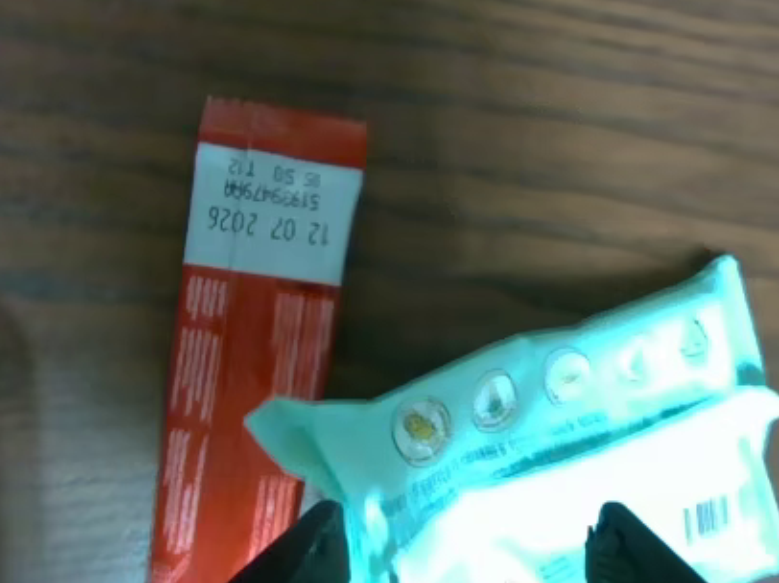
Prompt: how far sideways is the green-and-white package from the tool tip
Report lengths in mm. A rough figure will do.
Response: Right: 36 mm.

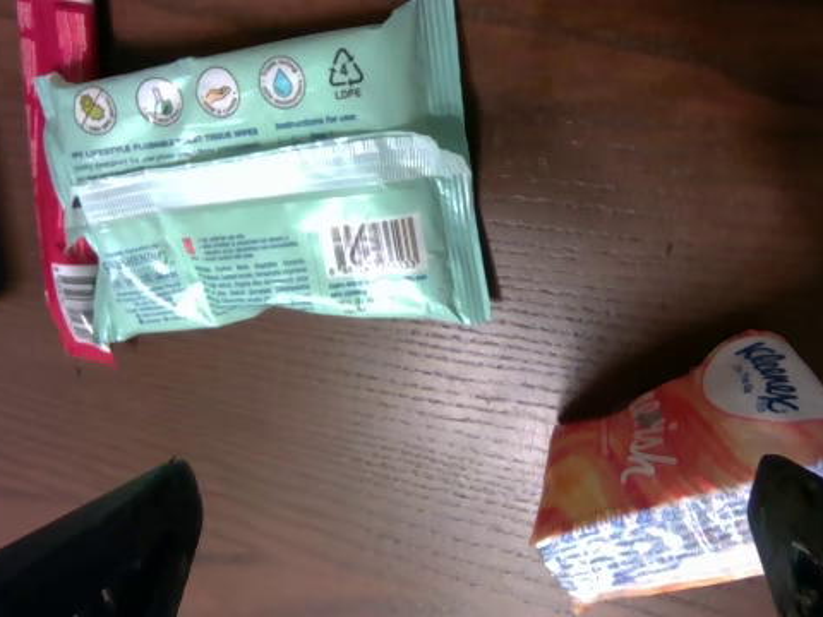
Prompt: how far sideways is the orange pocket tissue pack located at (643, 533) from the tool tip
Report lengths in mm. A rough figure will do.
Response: Right: 38 mm.

